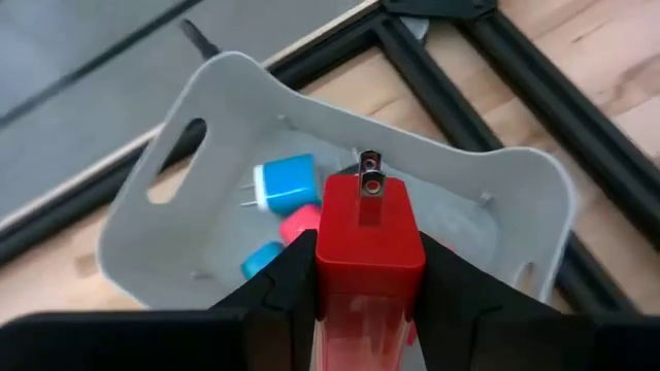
<question>Give the depth of the surface at (307,100) relative to the camera.</question>
<answer>20.5 cm.</answer>
<question>Give the depth of the surface at (449,150) relative to the camera.</question>
<answer>17.7 cm.</answer>
<question>Give the depth of the surface at (206,300) relative to the camera.</question>
<answer>21.8 cm.</answer>
<question>Give the depth of the surface at (146,87) relative to the camera.</question>
<answer>135.8 cm.</answer>
<question>Give the depth of the surface at (326,92) relative to the camera.</question>
<answer>26.4 cm.</answer>
<question>Give the depth of the surface at (427,346) relative to the camera.</question>
<answer>8.3 cm.</answer>
<question>how far away is the surface at (326,92) from the surface at (312,270)</question>
<answer>20.9 cm.</answer>
<question>Where along the depth axis is the surface at (312,270), counting from the camera?</question>
<answer>7.9 cm.</answer>
